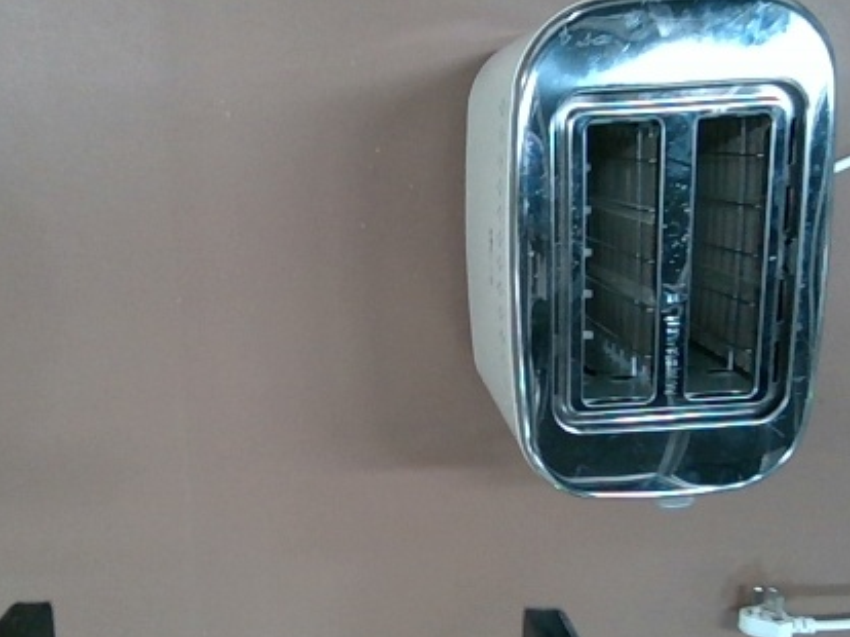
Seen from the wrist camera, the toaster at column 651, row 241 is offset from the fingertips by 16.3cm right.
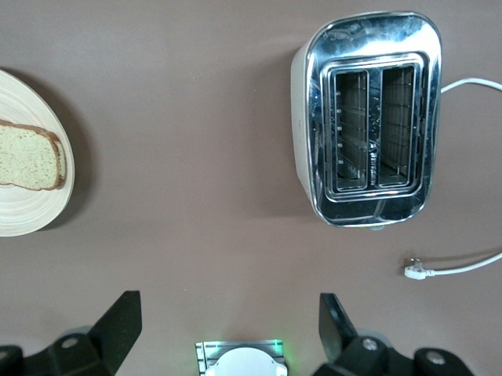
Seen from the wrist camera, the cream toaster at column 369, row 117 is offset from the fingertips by 14.7cm right.
